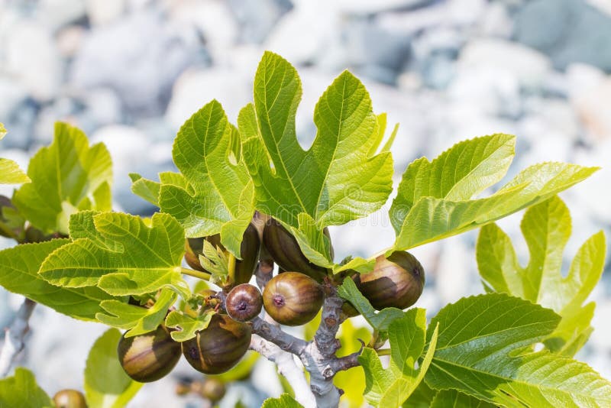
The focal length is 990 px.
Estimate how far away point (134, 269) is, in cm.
45.6
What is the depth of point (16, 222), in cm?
58.4
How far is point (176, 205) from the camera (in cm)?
46.5
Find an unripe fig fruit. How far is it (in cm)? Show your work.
Pixel: (240, 263)
Endpoints: (185, 252), (258, 256)
Size in pixels = √((258 - 185)² + (256 - 252)²) = 73 px
Physical size ≈ 3.6 cm
Depth = focal length × physical size / size in pixels = 990 × 3.6 / 73 = 48.8 cm
